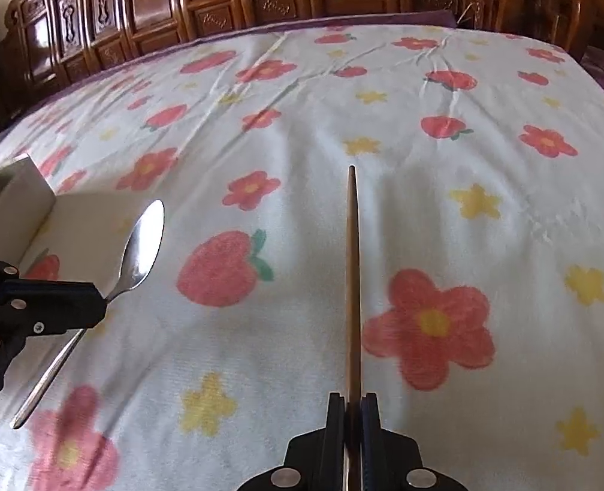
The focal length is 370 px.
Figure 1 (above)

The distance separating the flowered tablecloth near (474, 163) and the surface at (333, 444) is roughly 19.3 centimeters.
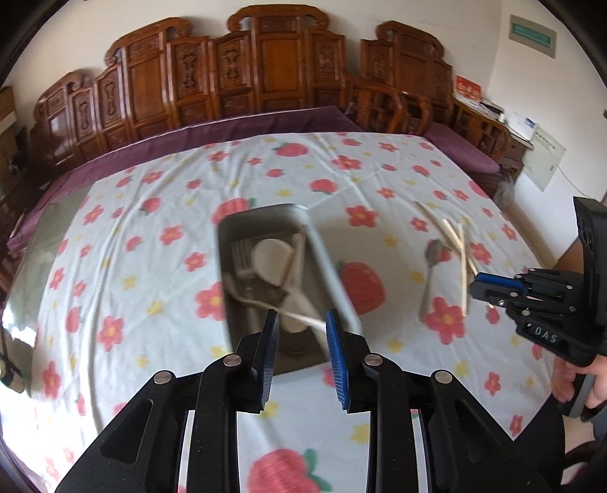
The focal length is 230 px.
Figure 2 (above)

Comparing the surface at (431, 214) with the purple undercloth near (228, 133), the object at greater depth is the purple undercloth near (228, 133).
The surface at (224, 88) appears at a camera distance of 89.2 centimeters.
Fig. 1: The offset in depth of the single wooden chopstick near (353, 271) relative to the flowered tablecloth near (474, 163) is -5.3 centimeters.
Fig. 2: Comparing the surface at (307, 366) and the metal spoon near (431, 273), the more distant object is the metal spoon near (431, 273).
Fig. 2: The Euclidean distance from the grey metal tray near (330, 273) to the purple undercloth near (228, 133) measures 85.8 centimeters.
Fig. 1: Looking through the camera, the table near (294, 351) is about 14.7 centimeters away.
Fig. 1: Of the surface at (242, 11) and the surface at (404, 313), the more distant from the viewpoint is the surface at (242, 11).
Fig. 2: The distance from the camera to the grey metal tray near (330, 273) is 25.9 centimeters.
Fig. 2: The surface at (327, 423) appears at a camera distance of 19.4 centimeters.
